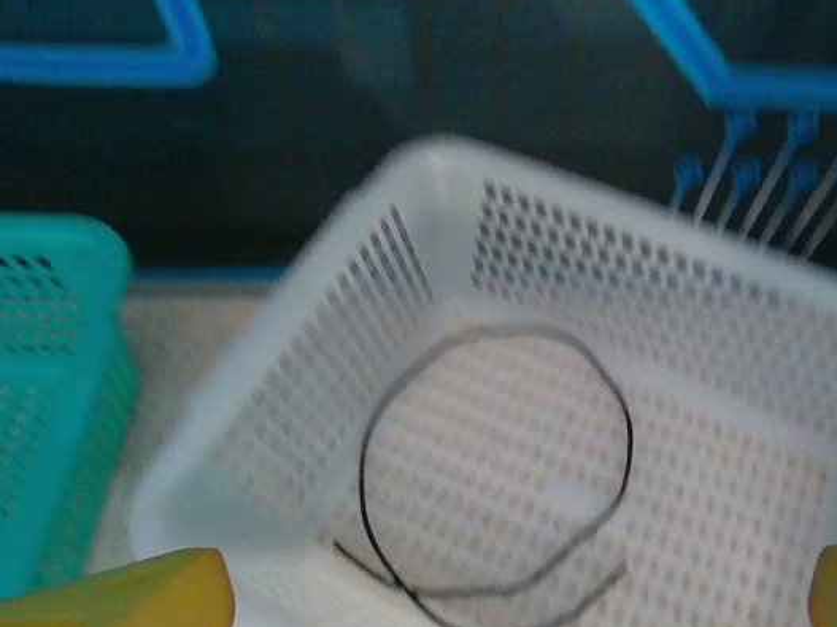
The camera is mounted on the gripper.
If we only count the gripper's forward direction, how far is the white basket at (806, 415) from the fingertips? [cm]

24.8 cm

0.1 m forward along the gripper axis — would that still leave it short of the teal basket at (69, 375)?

yes

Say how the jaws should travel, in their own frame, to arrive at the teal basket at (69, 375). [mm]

left 197 mm; down 58 mm; forward 169 mm

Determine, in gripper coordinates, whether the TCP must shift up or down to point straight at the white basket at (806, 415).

down

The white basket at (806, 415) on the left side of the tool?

no

